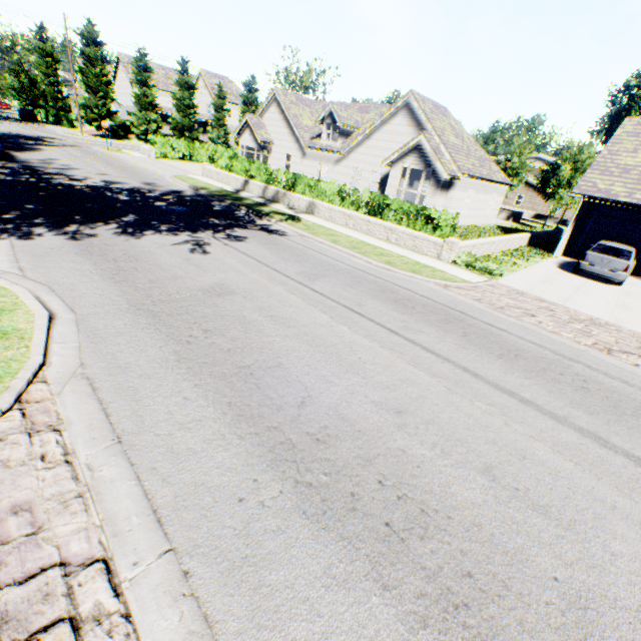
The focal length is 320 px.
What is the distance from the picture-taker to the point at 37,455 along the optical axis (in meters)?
3.12

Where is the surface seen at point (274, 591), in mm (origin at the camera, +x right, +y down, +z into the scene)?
(-352, 2095, 2479)

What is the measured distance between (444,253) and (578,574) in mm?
11234

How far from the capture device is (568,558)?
311 cm

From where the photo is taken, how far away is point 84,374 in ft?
13.8

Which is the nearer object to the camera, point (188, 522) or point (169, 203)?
point (188, 522)

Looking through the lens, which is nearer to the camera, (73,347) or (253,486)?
(253,486)

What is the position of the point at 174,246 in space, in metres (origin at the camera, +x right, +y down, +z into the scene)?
(-4.19, -2.12, 9.22)

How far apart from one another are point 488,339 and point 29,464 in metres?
7.82

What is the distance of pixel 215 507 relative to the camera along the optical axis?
116 inches

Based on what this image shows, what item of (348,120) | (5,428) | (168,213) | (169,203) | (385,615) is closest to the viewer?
(385,615)

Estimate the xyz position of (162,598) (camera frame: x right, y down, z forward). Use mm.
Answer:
(-1146, 2019, 2328)

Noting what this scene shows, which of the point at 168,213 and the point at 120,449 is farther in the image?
the point at 168,213

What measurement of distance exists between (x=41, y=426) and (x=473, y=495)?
473 centimetres

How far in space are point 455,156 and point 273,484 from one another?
2370 cm

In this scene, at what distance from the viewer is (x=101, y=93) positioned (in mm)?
39469

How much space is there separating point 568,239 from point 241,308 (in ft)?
69.5

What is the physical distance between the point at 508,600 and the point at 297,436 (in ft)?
7.86

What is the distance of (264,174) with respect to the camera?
20.4 metres

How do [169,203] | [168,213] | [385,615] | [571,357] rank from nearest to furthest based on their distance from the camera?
[385,615], [571,357], [168,213], [169,203]

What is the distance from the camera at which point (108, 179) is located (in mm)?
16969

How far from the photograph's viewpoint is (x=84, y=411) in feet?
12.1

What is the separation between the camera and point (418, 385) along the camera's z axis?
5227 mm
